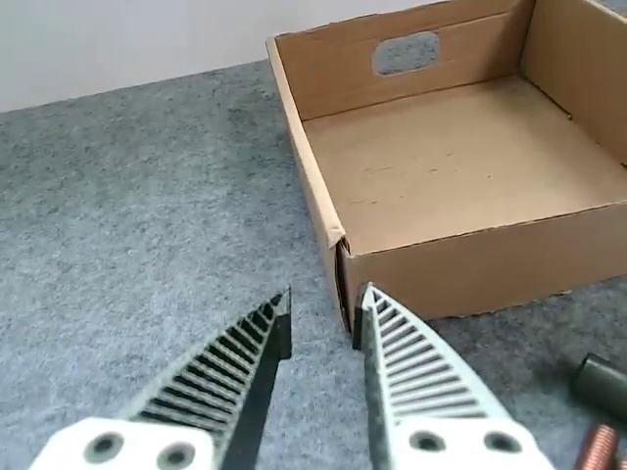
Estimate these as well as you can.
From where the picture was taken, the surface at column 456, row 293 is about 17.6 cm away.
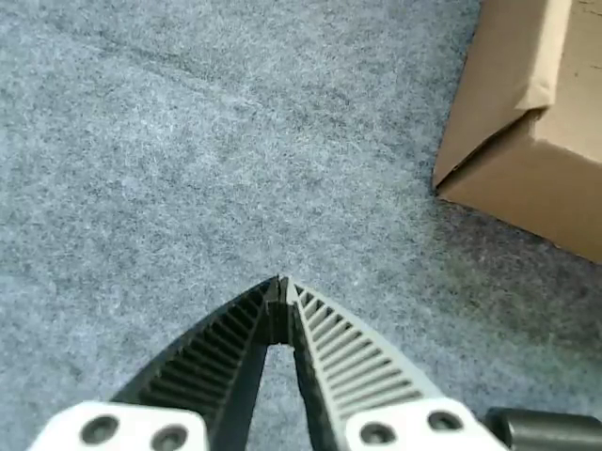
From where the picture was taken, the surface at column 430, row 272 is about 15.9 cm away.
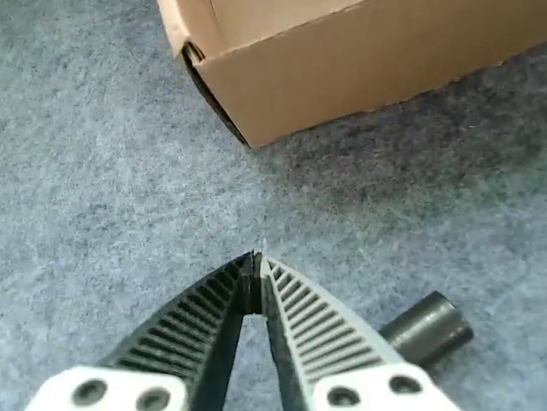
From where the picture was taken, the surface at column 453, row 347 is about 11.9 cm away.
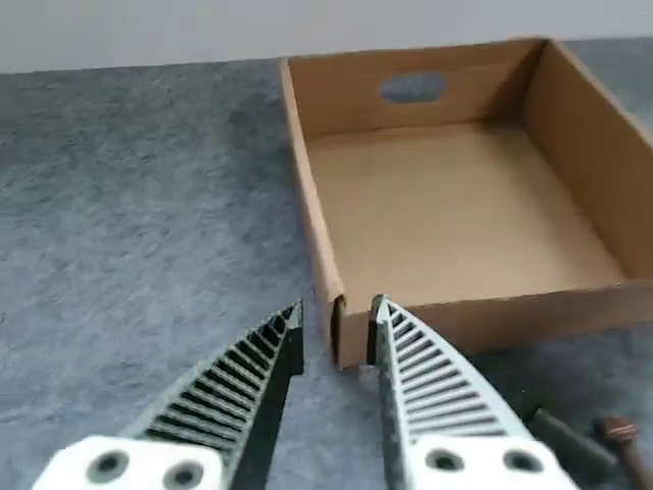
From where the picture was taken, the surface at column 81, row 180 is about 31.9 cm away.
